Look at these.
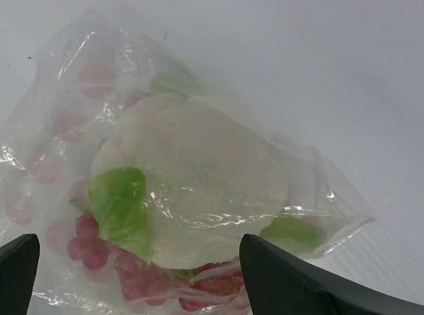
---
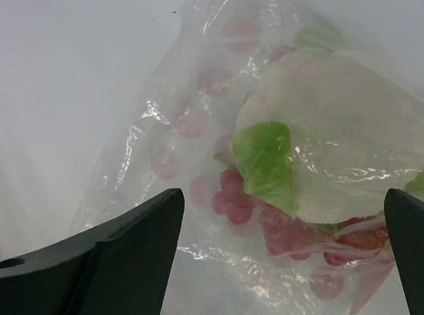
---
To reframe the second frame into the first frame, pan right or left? right
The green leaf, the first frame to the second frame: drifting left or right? right
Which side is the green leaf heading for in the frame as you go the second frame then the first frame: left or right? left
